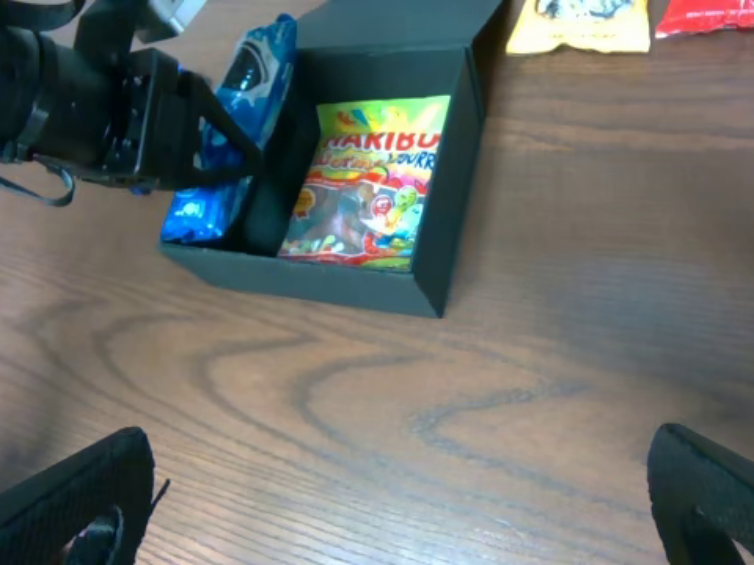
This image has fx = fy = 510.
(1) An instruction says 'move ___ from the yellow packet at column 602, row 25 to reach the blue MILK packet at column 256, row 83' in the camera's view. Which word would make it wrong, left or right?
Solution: right
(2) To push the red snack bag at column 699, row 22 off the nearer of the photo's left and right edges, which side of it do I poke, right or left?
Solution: left
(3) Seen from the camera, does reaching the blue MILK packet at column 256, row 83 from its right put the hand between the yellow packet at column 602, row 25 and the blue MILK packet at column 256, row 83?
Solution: yes
